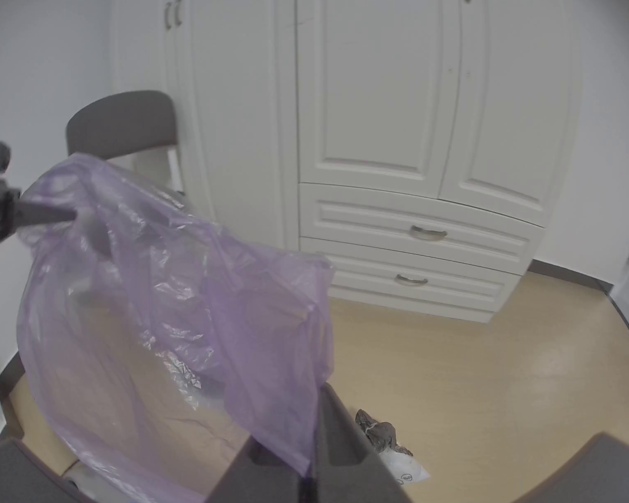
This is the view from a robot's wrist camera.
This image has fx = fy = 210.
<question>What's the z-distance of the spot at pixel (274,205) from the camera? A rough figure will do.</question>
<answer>Estimated at 68 cm.</answer>
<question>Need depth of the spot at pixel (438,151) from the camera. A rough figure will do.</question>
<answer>The camera is 49 cm from the spot at pixel (438,151).</answer>
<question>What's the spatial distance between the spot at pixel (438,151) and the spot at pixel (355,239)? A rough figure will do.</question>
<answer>35 cm</answer>
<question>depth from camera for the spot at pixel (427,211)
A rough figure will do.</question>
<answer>Depth: 57 cm.</answer>
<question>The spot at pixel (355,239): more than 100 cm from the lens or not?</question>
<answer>nope</answer>
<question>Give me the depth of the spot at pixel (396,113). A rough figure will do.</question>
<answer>Its depth is about 47 cm.</answer>
